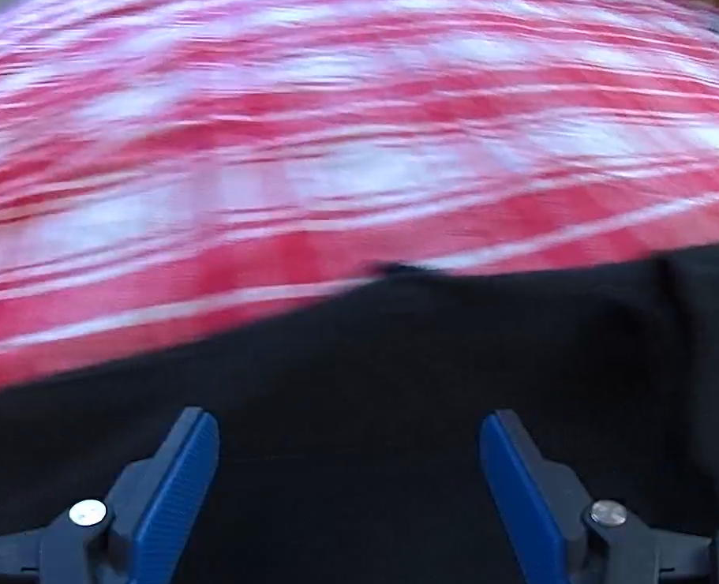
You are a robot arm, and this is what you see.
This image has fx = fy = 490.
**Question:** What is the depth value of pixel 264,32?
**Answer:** 0.417 meters.

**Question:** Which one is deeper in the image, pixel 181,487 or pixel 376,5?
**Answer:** Pixel 376,5.

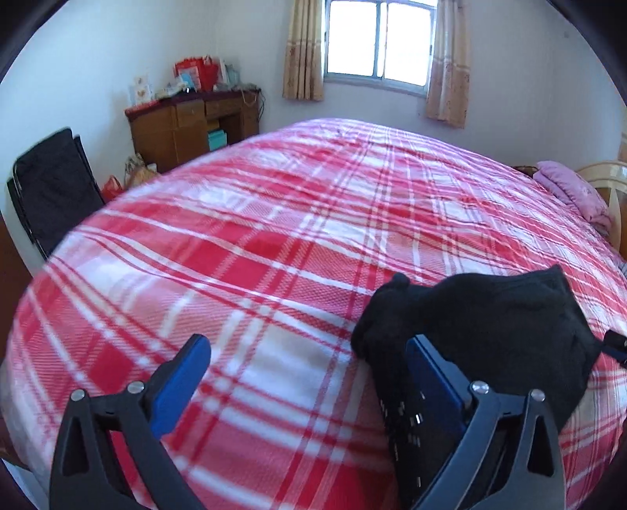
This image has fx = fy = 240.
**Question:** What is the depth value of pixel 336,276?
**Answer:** 0.182 meters.

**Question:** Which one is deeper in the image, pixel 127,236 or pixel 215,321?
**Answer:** Pixel 127,236.

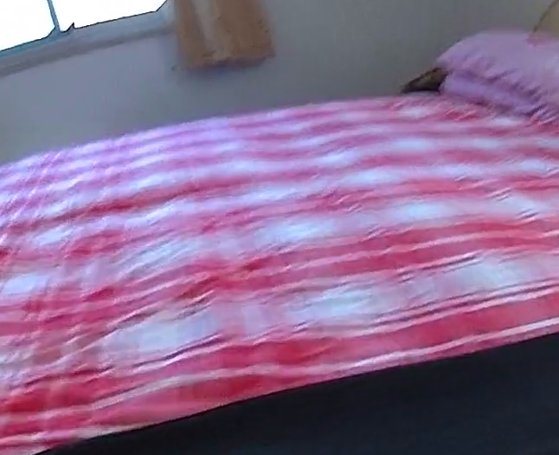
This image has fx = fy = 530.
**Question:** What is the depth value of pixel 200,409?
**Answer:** 0.308 meters.

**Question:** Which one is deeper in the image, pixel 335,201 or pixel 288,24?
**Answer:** Pixel 288,24.

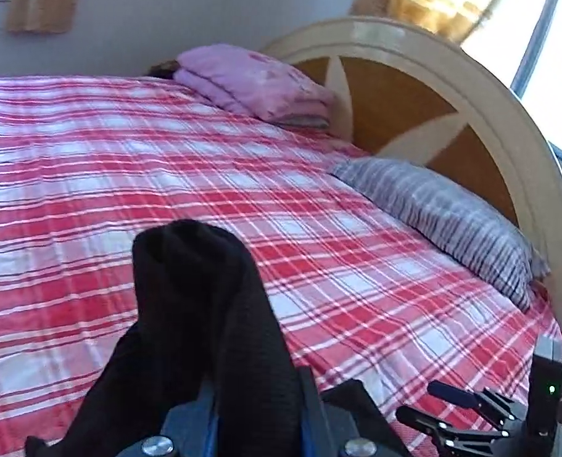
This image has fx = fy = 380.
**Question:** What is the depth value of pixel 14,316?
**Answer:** 0.284 meters.

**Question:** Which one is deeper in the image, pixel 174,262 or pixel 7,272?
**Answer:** Pixel 7,272.

